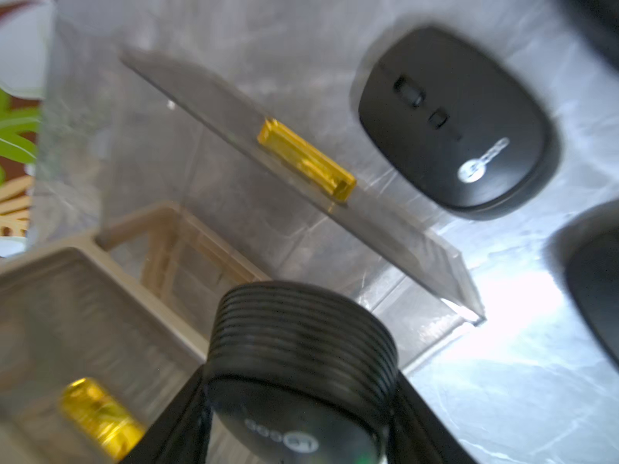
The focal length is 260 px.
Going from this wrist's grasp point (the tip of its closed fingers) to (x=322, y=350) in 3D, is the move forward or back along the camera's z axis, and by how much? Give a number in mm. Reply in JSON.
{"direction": "back", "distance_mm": 32}

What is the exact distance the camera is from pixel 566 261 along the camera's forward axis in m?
0.150

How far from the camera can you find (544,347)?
0.552ft

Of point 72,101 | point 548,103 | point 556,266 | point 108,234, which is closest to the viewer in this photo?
point 548,103

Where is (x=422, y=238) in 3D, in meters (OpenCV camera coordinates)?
(0.069, 0.004, 0.164)

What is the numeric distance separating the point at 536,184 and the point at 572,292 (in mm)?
59

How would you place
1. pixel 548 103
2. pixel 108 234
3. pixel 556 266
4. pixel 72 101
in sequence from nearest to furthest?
pixel 548 103, pixel 556 266, pixel 108 234, pixel 72 101

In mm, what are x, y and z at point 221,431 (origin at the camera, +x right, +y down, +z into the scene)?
(-43, 89, 123)

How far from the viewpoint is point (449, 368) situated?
197 mm

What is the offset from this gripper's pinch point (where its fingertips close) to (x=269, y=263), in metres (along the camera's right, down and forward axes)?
(-0.031, -0.024, 0.134)

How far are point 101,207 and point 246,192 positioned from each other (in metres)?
0.218

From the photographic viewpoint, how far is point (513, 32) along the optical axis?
0.127 m

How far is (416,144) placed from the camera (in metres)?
0.134

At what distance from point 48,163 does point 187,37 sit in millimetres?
282

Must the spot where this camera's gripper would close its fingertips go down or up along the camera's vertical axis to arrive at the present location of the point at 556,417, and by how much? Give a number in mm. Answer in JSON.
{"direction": "down", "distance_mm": 62}

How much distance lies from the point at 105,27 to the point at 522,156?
312mm

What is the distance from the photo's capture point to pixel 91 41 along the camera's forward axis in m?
0.222

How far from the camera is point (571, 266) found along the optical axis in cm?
13.9

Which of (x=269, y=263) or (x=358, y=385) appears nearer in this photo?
(x=358, y=385)

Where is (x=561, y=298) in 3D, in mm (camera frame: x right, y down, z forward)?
(142, 35, 156)

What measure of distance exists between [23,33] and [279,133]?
0.329 m

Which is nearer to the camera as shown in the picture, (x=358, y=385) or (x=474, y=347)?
(x=358, y=385)

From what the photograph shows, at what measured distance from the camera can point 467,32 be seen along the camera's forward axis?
0.133 meters

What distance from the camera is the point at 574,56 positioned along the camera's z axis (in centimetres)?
12.3

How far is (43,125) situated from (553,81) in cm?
46.6

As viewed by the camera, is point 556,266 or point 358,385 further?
point 556,266

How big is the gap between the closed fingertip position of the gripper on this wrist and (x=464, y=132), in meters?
0.122
